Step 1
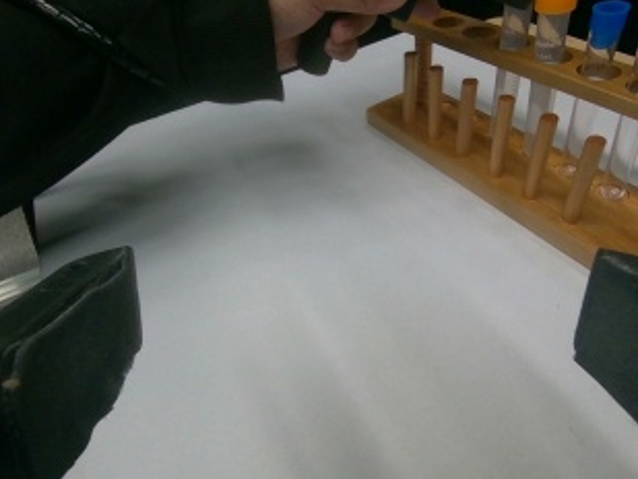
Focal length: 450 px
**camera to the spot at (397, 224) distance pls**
31.2 cm.

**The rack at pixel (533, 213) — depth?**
28.2 cm.

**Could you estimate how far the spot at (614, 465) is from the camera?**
19.2 cm.

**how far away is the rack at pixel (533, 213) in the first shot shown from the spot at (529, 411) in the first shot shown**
12.5 cm.

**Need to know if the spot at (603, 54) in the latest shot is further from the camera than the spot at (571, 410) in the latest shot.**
Yes.

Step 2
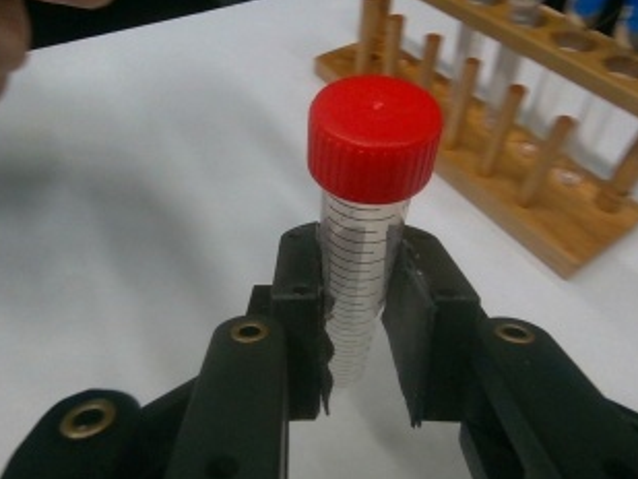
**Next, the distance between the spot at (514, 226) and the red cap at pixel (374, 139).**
22.3 cm.

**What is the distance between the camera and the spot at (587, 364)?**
21.2 cm.

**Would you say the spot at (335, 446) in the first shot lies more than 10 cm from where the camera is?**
Yes.

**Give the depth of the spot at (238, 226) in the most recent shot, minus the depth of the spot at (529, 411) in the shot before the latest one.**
4.9 cm.

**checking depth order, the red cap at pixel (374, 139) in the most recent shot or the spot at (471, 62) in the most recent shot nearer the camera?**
The red cap at pixel (374, 139) in the most recent shot.

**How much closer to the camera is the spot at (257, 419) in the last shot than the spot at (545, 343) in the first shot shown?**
18.2 cm.

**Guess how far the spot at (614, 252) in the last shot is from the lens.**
25.4 cm.

